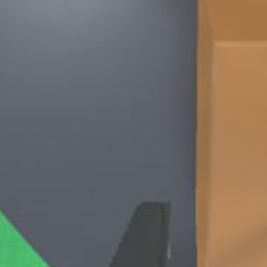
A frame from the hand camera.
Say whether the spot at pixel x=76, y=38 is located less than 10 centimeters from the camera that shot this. Nope.
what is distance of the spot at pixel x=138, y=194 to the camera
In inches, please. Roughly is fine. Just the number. 9
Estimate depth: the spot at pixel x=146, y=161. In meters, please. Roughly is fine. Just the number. 0.21
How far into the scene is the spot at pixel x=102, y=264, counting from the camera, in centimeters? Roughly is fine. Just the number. 25
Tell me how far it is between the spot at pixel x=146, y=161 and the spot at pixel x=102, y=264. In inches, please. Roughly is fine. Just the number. 3
